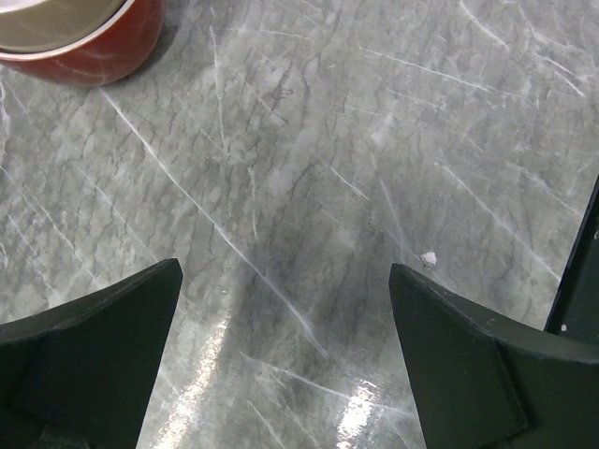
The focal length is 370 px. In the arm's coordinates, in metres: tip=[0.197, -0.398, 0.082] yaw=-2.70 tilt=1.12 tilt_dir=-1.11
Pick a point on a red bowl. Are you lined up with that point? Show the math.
Red bowl: at (84, 50)
Where the gripper would land if lowered straight down: (291, 283)
Offset right in the image ≈ -0.103 m
Offset up in the image ≈ 0.110 m
Image right, in the arm's axes = (cos(yaw), sin(yaw)) = (cos(-2.70), sin(-2.70)) = (-0.904, -0.427)
Image up, in the arm's axes = (-sin(yaw), cos(yaw)) = (0.427, -0.904)
Move = offset right × image right + offset up × image up = -0.103 × (-0.904, -0.427) + 0.110 × (0.427, -0.904) = (0.140, -0.055) m
New position = tip + move = (0.197, -0.398) + (0.140, -0.055) = (0.337, -0.453) m
Distance to move = √(0.140² + (-0.055)²) = 0.150 m
Lined up (within 0.02 m)? 0.150 ≥ 0.02, so no
